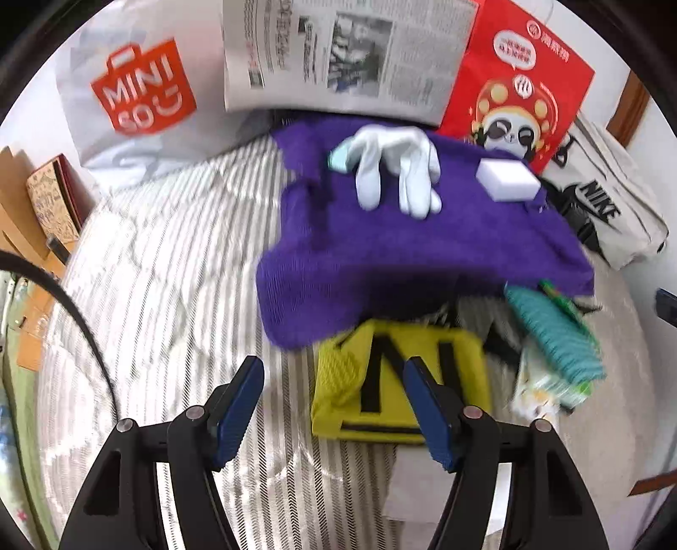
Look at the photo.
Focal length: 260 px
(1) Which is closer to where the photo was taken from, the white glove near x=398, y=169 or the green packet near x=554, y=339?
a. the green packet
b. the white glove
Solution: a
(2) Which is closer to where the photo was taken from, the white sponge block near x=508, y=180 or the surface at x=464, y=482?
a. the white sponge block near x=508, y=180
b. the surface at x=464, y=482
Solution: b
(3) Which is closer to where the photo was taken from, the surface at x=343, y=92 or the surface at x=386, y=373?
a. the surface at x=386, y=373
b. the surface at x=343, y=92
Solution: a
(4) Which is closer to where the photo was taken from, the surface at x=285, y=105 or the surface at x=305, y=482?
a. the surface at x=305, y=482
b. the surface at x=285, y=105
Solution: a
(5) Which is closer to where the photo was taken from, the purple towel near x=423, y=250 or the surface at x=350, y=324?
a. the purple towel near x=423, y=250
b. the surface at x=350, y=324
Solution: b
(6) How far away from the viewer does the surface at x=146, y=430 sit?
a. 0.20 m
b. 0.06 m
c. 0.11 m
Solution: b
(7) how far between the white glove near x=398, y=169 and the purple towel near x=423, y=250
a. 0.03 m
b. 0.08 m
c. 0.04 m
d. 0.05 m
Solution: b
